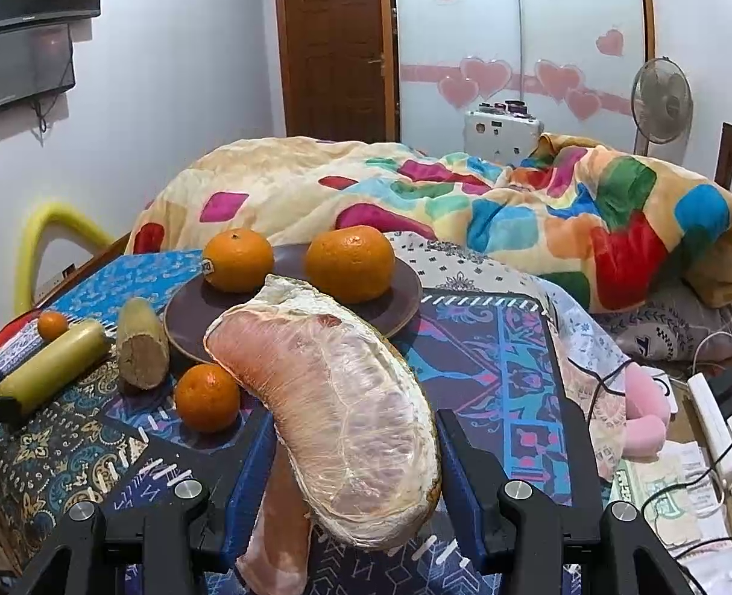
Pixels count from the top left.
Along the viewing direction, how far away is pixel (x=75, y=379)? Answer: It's about 0.218 m away.
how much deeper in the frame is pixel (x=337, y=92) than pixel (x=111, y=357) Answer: Roughly 2.239 m.
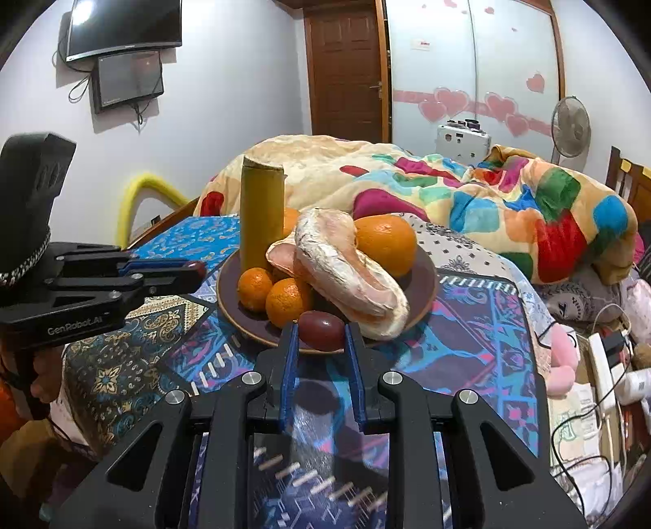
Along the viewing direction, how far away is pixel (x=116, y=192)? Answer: It's about 0.911 m away.
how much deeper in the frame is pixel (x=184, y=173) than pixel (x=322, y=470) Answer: Roughly 1.207 m.
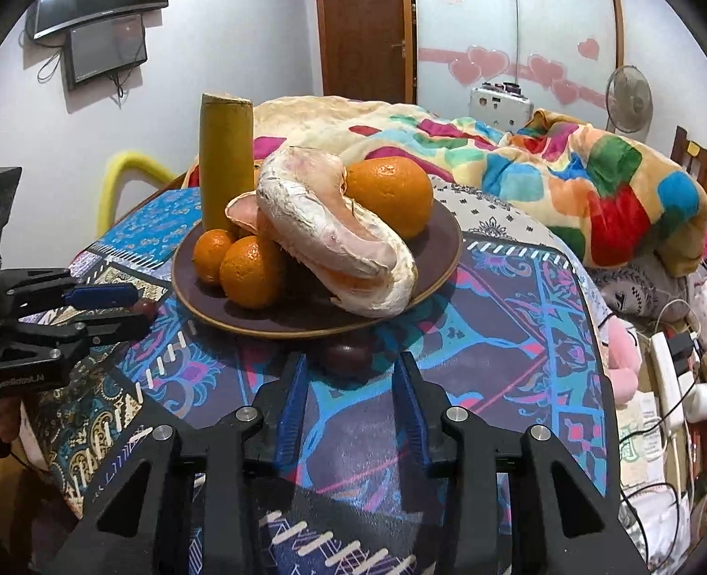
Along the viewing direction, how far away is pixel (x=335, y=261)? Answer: It's about 0.104 m away.
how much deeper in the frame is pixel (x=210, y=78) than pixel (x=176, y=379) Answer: Roughly 1.061 m.
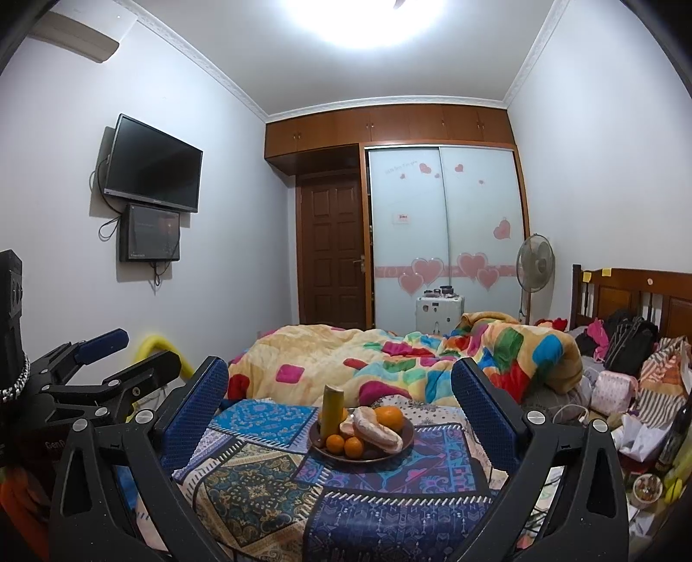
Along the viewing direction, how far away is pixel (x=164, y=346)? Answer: It's about 1.275 m away.
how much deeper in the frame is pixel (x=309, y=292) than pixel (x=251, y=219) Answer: Roughly 0.834 m.
